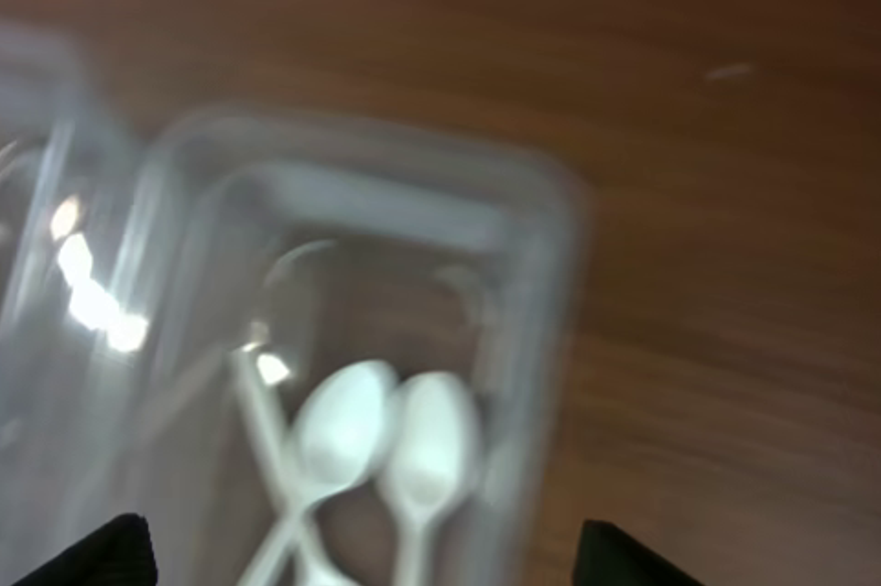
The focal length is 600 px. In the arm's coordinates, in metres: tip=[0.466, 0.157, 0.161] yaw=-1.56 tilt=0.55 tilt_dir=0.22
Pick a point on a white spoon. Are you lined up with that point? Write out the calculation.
White spoon: at (427, 478)
Where the gripper would land: (412, 447)
Offset right in the image: about 0.007 m
Offset up in the image: about -0.014 m
Image right, in the arm's axes = (cos(yaw), sin(yaw)) = (cos(-1.56), sin(-1.56)) = (0.011, -1.000)
Image up, in the arm's axes = (-sin(yaw), cos(yaw)) = (1.000, 0.011)
Move = offset right * image right + offset up * image up = 0.007 * (0.011, -1.000) + (-0.014) * (1.000, 0.011) = (-0.014, -0.007) m
New position = tip + move = (0.466, 0.157) + (-0.014, -0.007) = (0.452, 0.150) m
Distance to move = sqrt((-0.014)^2 + (-0.007)^2) = 0.016 m
Lined up (within 0.02 m)? 0.016 < 0.02, so yes
